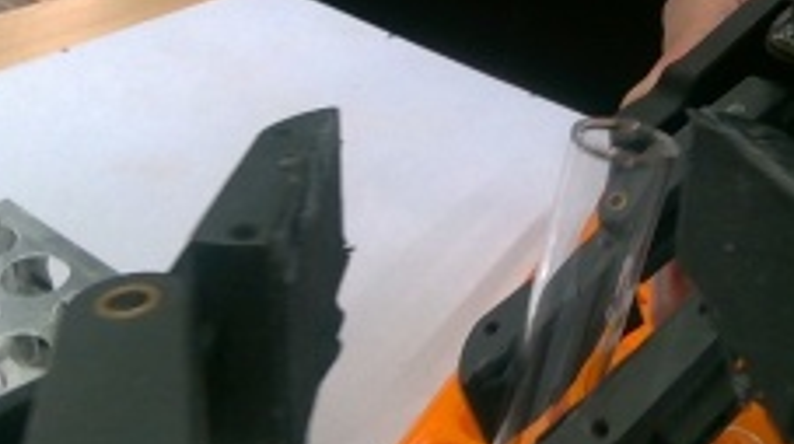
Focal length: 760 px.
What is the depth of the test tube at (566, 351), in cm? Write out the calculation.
Real span ≈ 1.3 cm
Edges: (524, 340), (608, 363)
Span in pixels = √((608 − 524)² + (363 − 340)²) = 87 px
Depth = focal length × real span / span in pixels = 760 × 1.3 / 87 = 11.4 cm
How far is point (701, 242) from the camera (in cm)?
10.6
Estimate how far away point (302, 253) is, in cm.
7.5
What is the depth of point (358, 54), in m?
0.554
